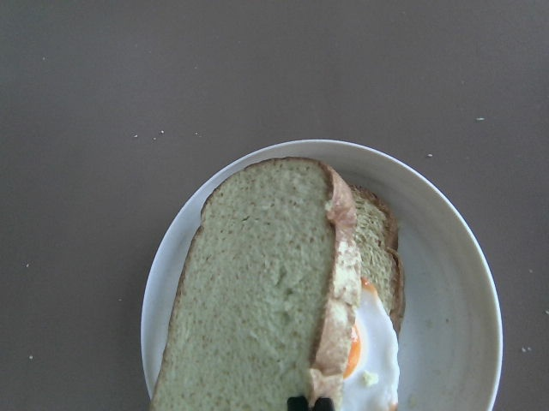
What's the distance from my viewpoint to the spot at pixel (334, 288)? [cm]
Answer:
13.8 cm
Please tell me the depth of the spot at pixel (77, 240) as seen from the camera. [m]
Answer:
0.336 m
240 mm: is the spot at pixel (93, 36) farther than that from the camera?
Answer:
yes
